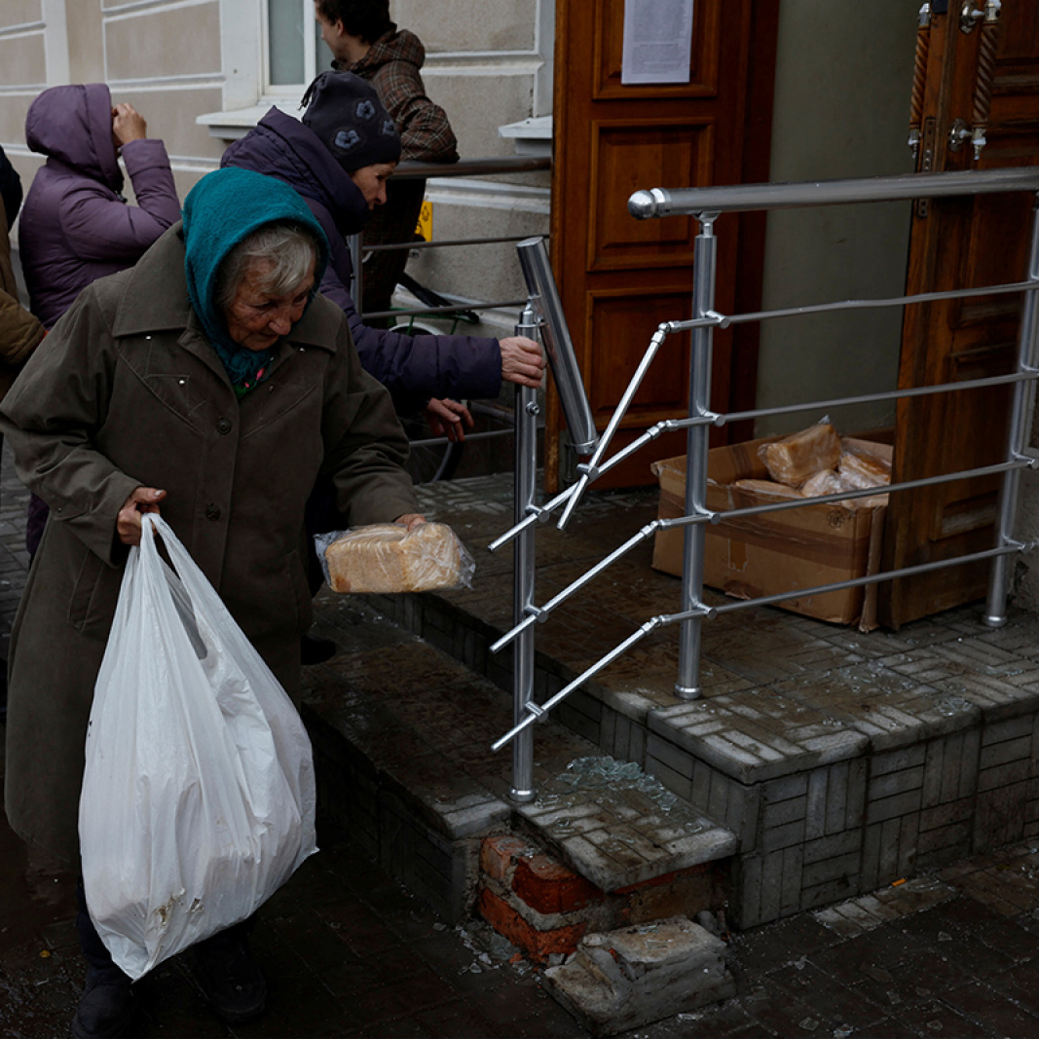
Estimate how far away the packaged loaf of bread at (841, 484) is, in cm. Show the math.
Edges: (801, 484), (888, 500)
True size ≈ 25.5 cm
Size in the image = √((888 − 801)² + (500 − 484)²) = 88 px
Focal length ≈ 1380 px
Depth = focal length × true size / size in the image = 1380 × 25.5 / 88 = 399.9 cm
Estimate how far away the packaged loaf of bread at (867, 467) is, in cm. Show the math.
Edges: (838, 465), (890, 482)
True size ≈ 16.4 cm
Size in the image = √((890 − 838)² + (482 − 465)²) = 55 px
Depth = focal length × true size / size in the image = 1380 × 16.4 / 55 = 411.5 cm
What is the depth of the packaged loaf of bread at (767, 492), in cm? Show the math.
Edges: (735, 481), (802, 497)
True size ≈ 19.9 cm
Size in the image = √((802 − 735)² + (497 − 481)²) = 69 px
Depth = focal length × true size / size in the image = 1380 × 19.9 / 69 = 398.0 cm
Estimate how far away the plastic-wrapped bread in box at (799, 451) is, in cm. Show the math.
Edges: (767, 469), (839, 440)
True size ≈ 22.8 cm
Size in the image = √((839 − 767)² + (469 − 440)²) = 78 px
Depth = focal length × true size / size in the image = 1380 × 22.8 / 78 = 403.4 cm
